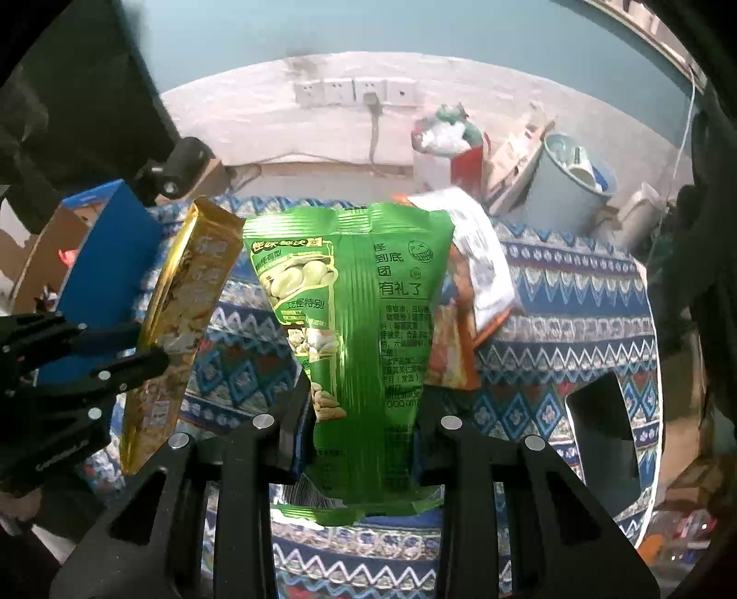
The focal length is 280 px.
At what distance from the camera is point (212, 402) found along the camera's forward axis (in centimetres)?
23.0

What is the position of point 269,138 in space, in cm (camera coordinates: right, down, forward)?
(-29.3, -53.1, 80.8)

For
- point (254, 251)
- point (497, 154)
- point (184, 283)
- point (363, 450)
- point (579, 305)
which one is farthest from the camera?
point (497, 154)

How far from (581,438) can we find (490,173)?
70.6 cm

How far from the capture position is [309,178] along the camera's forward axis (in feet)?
2.917

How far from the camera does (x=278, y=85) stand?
0.624 meters

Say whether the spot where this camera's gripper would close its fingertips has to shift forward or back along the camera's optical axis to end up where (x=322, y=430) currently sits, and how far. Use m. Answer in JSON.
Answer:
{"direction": "back", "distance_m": 0.052}

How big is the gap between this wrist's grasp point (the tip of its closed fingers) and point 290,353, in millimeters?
141

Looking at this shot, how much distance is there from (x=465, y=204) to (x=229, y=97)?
0.855 metres

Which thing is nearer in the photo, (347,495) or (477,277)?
(347,495)

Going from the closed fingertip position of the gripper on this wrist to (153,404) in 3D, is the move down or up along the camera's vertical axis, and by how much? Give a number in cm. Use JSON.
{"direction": "down", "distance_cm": 3.5}

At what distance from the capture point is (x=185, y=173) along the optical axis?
74.1 cm

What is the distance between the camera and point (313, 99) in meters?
0.664

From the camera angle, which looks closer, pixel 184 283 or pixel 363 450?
pixel 363 450

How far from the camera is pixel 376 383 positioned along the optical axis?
78 millimetres

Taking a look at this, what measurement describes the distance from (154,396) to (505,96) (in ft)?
2.896

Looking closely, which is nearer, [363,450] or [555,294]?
[363,450]

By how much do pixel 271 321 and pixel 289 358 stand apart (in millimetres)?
42

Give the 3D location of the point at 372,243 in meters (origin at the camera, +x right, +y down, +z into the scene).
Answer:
(0.005, -0.018, 0.092)

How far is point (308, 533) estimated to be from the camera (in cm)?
17.1

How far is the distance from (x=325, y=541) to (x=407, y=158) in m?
0.922

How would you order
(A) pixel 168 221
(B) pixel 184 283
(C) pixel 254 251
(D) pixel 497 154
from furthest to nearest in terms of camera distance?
(D) pixel 497 154, (A) pixel 168 221, (B) pixel 184 283, (C) pixel 254 251

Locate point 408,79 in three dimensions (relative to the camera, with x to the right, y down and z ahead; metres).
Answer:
(0.134, -0.567, 0.566)

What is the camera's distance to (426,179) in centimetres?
63.5

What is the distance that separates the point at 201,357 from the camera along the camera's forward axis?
0.247 meters

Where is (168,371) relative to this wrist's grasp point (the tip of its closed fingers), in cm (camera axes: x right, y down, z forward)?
(-12.4, 1.1, 2.2)

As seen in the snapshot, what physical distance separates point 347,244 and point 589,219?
79.6cm
